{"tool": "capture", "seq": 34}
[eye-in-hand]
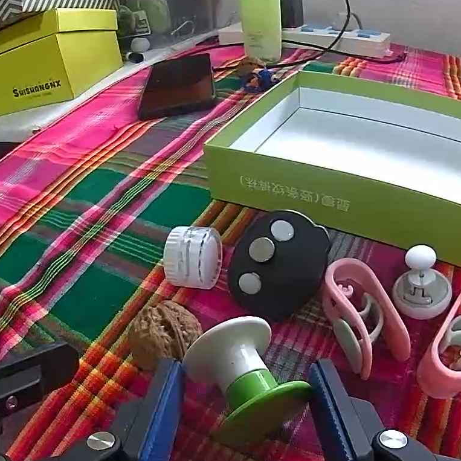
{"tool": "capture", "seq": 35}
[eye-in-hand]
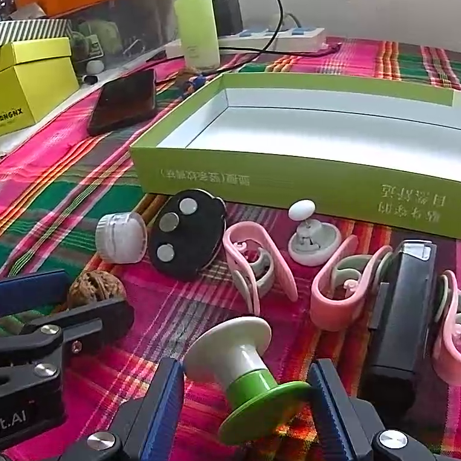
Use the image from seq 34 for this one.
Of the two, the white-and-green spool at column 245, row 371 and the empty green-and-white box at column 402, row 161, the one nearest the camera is the white-and-green spool.
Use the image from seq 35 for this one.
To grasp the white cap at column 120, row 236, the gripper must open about 2.8 cm.
